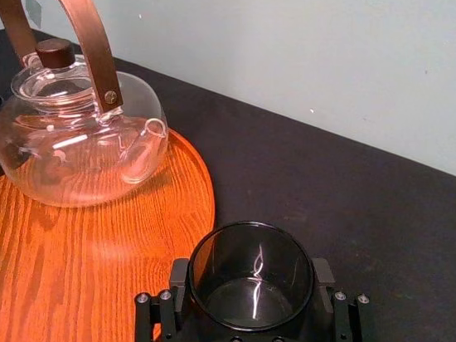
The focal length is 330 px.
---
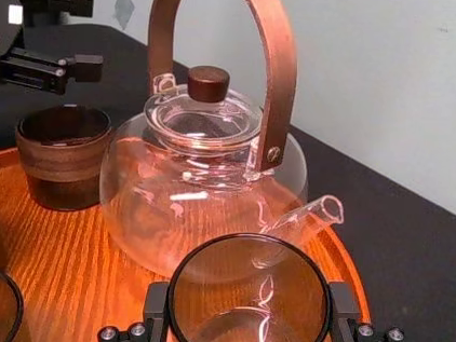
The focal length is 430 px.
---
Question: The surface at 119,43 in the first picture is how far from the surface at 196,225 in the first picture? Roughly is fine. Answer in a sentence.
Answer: distance from the surface at 196,225 in the first picture to the surface at 119,43 in the first picture is roughly 41 cm

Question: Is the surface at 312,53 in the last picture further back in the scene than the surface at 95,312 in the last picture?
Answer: Yes

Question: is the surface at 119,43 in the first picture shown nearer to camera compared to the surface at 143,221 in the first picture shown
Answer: No

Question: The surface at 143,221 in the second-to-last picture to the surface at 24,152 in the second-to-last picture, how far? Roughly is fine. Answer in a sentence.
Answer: The 3D distance between the surface at 143,221 in the second-to-last picture and the surface at 24,152 in the second-to-last picture comes to 10 cm.

